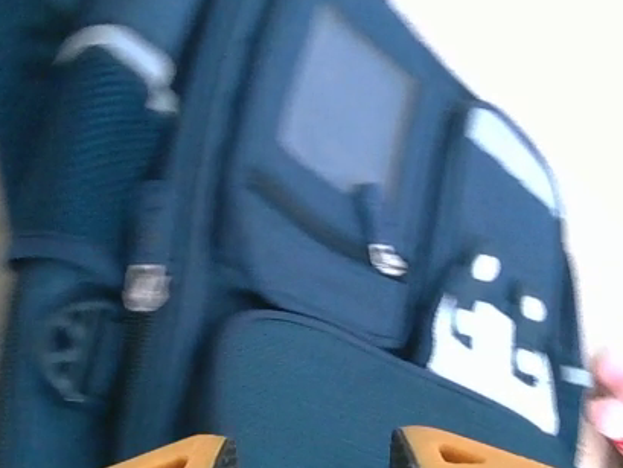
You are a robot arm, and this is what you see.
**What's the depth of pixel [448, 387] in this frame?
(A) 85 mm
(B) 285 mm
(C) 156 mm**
B

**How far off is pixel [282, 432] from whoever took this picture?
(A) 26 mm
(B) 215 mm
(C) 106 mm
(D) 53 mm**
B

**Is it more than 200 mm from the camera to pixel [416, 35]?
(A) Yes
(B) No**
A

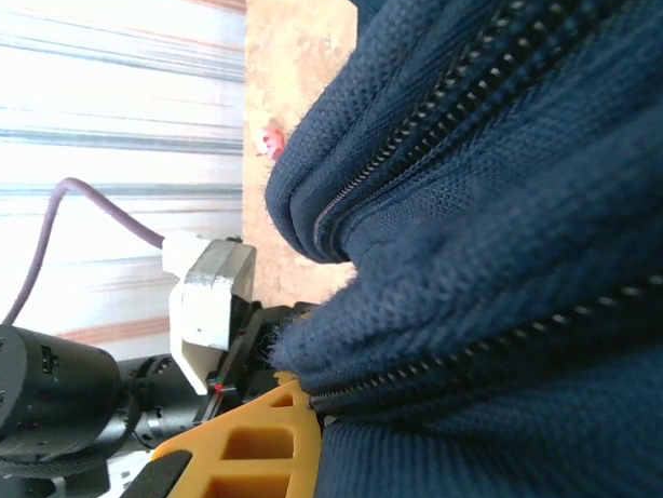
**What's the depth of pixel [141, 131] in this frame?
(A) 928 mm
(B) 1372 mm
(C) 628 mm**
C

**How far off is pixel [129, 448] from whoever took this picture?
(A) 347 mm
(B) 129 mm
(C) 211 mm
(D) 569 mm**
C

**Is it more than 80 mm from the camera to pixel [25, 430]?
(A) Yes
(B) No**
A

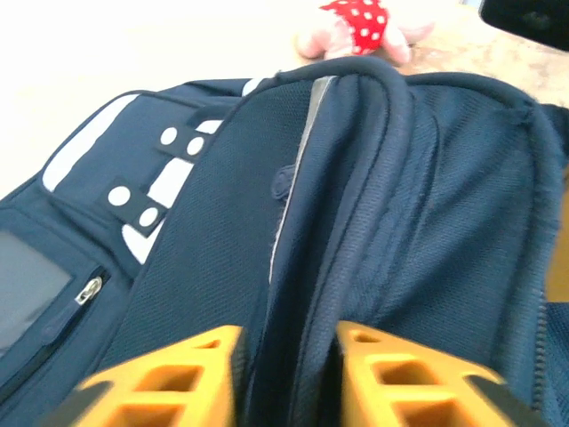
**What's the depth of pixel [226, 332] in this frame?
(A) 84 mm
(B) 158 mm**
A

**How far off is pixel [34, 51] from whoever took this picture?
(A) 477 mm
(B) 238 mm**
A

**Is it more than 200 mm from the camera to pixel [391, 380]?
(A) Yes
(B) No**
B

